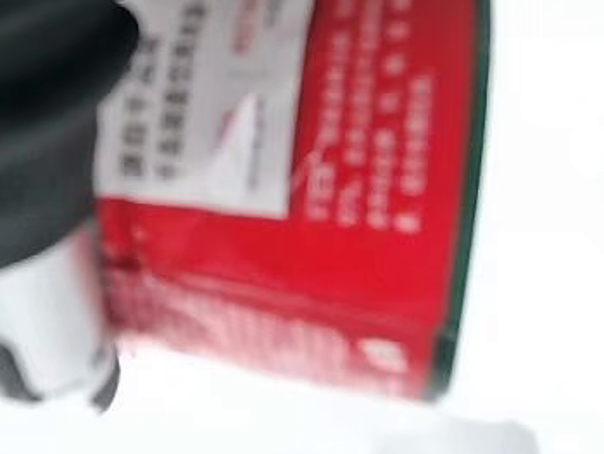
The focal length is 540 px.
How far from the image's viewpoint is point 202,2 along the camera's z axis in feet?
0.277

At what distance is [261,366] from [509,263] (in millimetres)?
42

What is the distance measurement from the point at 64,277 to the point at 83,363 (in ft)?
0.070

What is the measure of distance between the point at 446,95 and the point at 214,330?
1.98 inches

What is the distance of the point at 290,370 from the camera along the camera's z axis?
9.4 centimetres

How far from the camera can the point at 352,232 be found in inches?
3.11

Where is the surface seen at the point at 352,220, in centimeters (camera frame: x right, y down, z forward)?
(0.7, -0.1, 7.9)

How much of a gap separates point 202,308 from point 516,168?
4.9 cm

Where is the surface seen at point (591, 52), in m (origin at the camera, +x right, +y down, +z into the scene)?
(0.036, -0.023, 0.078)

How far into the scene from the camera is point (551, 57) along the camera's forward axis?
0.078 m

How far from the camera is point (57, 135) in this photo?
0.057m

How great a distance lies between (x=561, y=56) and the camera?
78 millimetres

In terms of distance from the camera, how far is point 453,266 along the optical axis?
0.260 feet

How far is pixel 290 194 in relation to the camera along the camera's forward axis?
0.079 m

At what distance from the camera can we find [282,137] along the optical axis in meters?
0.079

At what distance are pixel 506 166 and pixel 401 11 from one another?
2.6 centimetres

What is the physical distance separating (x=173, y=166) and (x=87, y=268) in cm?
2.2

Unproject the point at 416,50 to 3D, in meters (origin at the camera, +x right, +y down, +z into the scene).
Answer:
(0.016, -0.025, 0.080)
